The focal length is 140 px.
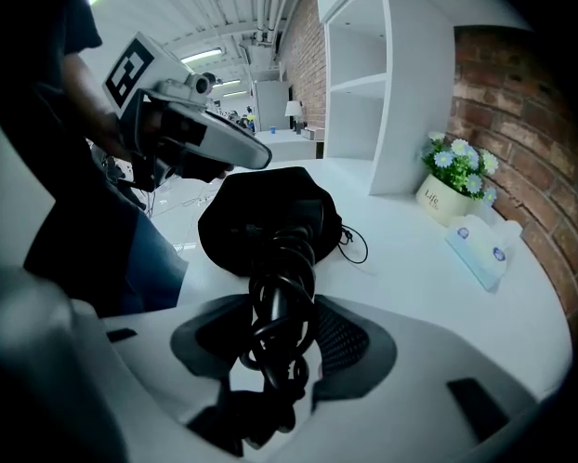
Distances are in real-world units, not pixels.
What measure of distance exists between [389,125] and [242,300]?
34.7cm

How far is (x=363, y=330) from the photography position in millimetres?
51

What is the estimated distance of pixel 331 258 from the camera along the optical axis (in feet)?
0.629

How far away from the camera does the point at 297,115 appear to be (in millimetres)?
1341

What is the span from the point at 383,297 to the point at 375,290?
0.012 metres

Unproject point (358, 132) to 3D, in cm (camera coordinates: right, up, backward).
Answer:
(25.9, 36.3, -42.0)

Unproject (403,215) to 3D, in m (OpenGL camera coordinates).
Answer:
(0.241, 0.032, -0.246)

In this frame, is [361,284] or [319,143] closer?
[361,284]

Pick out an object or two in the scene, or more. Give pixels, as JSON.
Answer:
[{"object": "cloth bag", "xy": [236, 239]}]

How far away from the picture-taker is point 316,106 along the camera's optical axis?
3.469ft

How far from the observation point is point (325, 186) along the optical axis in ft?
1.116

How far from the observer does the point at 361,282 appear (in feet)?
0.534

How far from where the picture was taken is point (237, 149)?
106 mm

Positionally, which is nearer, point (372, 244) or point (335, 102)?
point (372, 244)

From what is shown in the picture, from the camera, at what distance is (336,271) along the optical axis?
178 millimetres

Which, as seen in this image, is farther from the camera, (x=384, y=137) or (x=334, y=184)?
(x=334, y=184)

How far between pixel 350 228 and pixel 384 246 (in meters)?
0.063

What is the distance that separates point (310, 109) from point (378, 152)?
4.957 ft
